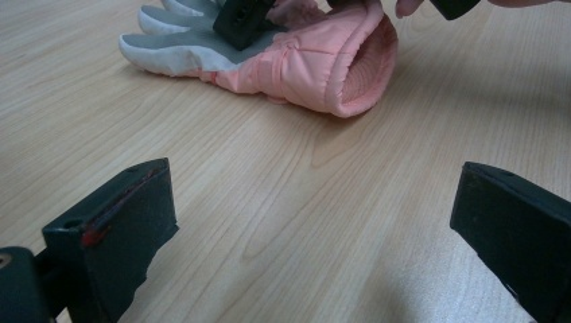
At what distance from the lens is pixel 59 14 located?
0.313 m

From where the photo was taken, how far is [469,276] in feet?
0.366

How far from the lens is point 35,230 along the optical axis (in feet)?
0.449

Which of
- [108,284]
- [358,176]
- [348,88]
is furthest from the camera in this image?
[348,88]

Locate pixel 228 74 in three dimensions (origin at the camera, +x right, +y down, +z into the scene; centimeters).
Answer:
(-3.7, -5.7, 19.2)

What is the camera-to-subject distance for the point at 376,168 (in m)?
0.149

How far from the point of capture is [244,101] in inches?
7.58

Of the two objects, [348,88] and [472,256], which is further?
[348,88]

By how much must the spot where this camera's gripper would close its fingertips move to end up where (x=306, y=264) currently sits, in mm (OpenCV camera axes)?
(-2, 36, 6)

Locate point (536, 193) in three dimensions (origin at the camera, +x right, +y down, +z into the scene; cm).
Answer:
(5.9, 0.7, 6.8)

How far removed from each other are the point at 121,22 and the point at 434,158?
0.309 metres

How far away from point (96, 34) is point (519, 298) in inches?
13.68

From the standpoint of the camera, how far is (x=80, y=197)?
0.148 meters

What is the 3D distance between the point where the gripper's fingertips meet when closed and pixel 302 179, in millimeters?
35

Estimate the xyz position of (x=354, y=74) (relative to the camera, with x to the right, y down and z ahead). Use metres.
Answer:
(0.041, -0.051, 0.170)

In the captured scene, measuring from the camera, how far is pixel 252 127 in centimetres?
17.6

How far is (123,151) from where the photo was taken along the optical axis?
0.553ft

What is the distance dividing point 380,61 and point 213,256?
0.466 feet

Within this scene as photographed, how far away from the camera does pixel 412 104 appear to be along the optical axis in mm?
181

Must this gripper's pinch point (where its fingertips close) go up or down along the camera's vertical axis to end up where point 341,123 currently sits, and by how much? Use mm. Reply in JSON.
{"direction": "up", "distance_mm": 29}

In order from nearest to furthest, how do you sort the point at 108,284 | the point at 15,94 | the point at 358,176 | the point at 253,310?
the point at 108,284, the point at 253,310, the point at 358,176, the point at 15,94

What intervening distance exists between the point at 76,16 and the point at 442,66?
35.7 centimetres

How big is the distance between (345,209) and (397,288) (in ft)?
0.128

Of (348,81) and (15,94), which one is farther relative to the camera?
(15,94)

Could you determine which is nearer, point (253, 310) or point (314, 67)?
point (253, 310)

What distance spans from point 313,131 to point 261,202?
5.5cm

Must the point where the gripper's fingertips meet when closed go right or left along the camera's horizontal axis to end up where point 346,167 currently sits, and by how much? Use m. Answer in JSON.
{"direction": "right", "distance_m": 0.022}
